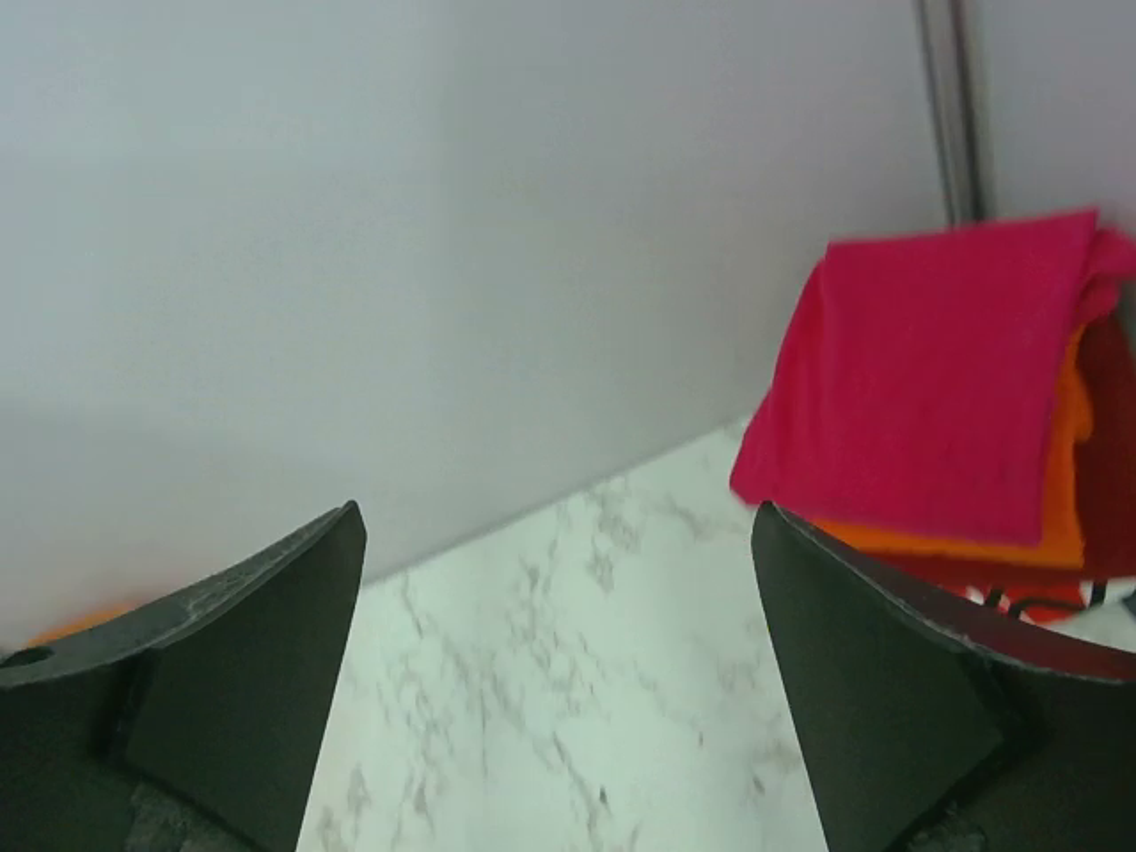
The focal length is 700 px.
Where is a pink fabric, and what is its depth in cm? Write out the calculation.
Position in the image: (900, 418)
Edges: (878, 525), (986, 224)
Size in the image = sqrt((986 - 878)**2 + (525 - 224)**2) = 320 px
Actual size ~ 20.6 cm
Distance from the camera = focal length * actual size / size in the image = 700 * 20.6 / 320 = 45.1 cm
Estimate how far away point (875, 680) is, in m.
0.092
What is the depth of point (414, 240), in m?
0.555
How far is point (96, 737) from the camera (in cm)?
6.5
